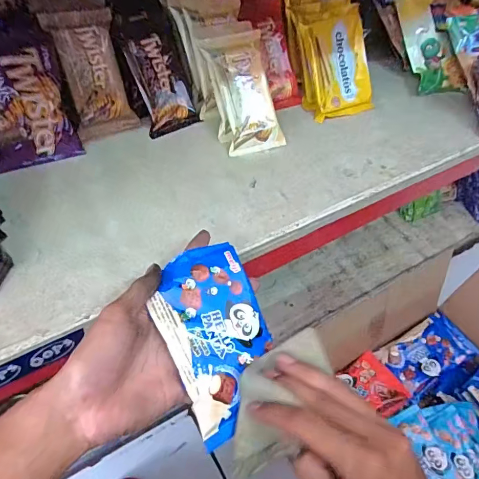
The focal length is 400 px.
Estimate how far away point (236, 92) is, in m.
0.494
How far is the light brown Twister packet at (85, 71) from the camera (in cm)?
49.0
